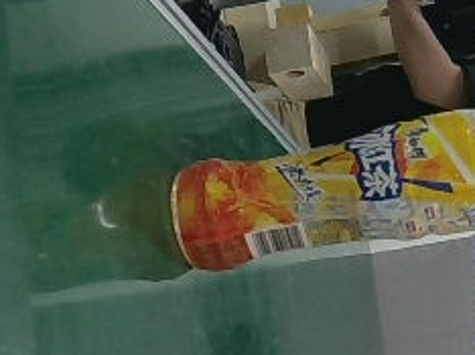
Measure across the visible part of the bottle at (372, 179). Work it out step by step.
Physical span ≈ 6.1 cm
Endpoints: (365, 134), (382, 238)
Span in the image = √((382 - 365)² + (238 - 134)²) = 105 px
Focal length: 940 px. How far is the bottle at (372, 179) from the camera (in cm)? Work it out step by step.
Depth = focal length · physical span / span in the image = 940 · 6.1 / 105 = 54.6 cm
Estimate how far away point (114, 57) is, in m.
0.47
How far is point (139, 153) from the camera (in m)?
0.48
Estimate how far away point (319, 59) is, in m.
2.04
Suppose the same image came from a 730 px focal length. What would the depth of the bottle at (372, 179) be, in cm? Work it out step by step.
Depth = focal length · physical span / span in the image = 730 · 6.1 / 105 = 42.4 cm
